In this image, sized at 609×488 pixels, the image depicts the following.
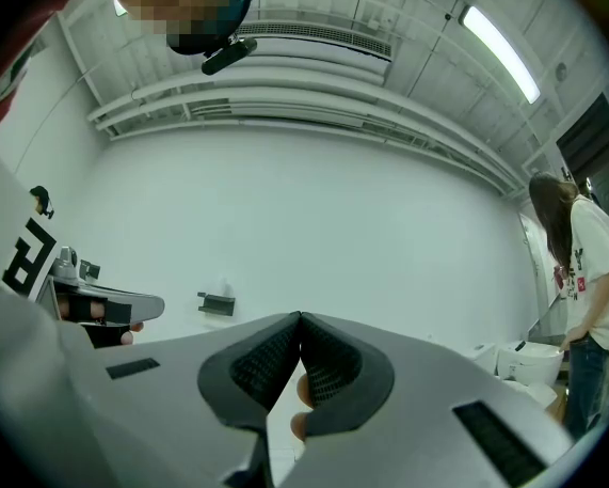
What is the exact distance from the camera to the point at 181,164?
3.501 ft

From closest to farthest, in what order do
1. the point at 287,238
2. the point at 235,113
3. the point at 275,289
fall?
the point at 275,289 → the point at 287,238 → the point at 235,113

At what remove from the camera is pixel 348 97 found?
3.439ft

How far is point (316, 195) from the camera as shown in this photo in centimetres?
108.9

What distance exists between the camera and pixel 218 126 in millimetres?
1291

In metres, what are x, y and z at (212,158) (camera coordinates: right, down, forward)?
(-0.754, -0.696, 1.121)

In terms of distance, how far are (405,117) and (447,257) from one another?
126.8 centimetres

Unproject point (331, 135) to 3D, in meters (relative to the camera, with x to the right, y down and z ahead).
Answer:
(0.266, -1.074, 1.397)

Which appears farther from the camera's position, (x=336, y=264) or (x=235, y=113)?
(x=235, y=113)

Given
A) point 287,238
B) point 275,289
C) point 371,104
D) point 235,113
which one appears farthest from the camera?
point 235,113

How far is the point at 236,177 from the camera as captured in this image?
107.1cm

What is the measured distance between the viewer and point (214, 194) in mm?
998

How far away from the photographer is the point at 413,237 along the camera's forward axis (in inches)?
42.10

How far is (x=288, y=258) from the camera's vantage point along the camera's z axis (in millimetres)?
904

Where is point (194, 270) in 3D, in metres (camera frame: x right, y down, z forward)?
(-0.618, 0.155, 0.805)

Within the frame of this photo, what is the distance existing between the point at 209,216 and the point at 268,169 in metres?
0.55

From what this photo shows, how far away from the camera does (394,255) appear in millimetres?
993

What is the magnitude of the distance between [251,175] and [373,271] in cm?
106.4

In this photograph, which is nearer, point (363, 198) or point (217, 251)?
point (217, 251)

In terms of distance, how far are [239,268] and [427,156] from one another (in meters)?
2.33

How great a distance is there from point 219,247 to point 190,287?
0.921ft

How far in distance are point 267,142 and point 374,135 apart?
1.04 metres
